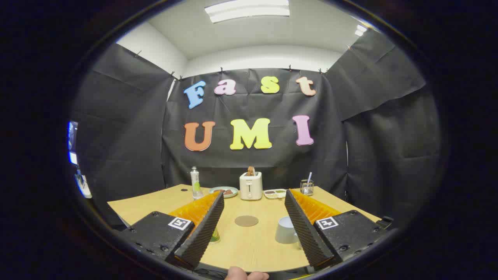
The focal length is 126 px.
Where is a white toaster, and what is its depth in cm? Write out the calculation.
Location: (251, 185)
Opposite edges: (239, 186), (262, 185)
Span in the image = sqrt((262 - 239)^2 + (186 - 185)^2) = 23 px
Real span: about 13.0 cm
Depth = focal length * real span / span in the image = 126 * 13.0 / 23 = 71.2 cm
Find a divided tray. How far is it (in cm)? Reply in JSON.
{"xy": [274, 193], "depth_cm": 72.8}
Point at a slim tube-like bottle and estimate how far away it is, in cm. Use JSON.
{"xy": [196, 182], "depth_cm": 76.2}
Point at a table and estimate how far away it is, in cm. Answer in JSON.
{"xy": [163, 204], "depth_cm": 44.8}
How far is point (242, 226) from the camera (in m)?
0.372
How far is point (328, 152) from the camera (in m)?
0.946
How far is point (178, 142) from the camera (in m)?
1.036
